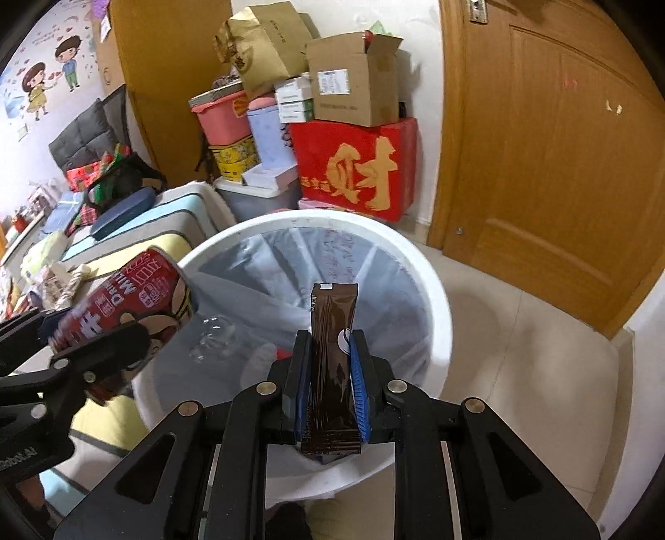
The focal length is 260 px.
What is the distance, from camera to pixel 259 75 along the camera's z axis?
0.598 metres

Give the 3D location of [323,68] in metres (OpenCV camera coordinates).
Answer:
(-0.005, -0.566, 0.530)

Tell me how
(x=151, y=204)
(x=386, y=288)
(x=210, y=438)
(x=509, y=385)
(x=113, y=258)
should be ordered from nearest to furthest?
(x=210, y=438)
(x=386, y=288)
(x=113, y=258)
(x=151, y=204)
(x=509, y=385)

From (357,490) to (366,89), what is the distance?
924mm

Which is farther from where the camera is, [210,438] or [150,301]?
[150,301]

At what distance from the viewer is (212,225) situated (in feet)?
1.185

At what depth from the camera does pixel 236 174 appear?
964mm

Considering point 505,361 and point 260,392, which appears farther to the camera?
point 505,361

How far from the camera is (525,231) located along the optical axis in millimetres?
590

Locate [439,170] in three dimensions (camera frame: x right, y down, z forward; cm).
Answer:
(34.9, -32.0, 68.1)

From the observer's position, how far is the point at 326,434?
0.298ft

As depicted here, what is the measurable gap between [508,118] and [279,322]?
0.699 meters

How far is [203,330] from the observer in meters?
0.217

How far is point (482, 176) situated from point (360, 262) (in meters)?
0.607

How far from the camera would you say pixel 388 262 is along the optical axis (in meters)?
0.209

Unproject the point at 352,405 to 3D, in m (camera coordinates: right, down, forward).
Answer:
(0.011, 0.055, 0.099)

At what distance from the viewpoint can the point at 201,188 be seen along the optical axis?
362mm

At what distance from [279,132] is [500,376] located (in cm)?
104.1

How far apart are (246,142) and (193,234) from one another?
780mm

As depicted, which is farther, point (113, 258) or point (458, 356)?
point (458, 356)

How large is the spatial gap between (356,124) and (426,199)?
14.61 inches

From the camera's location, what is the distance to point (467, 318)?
2.245 feet

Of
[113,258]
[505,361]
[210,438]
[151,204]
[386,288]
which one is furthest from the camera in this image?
[505,361]
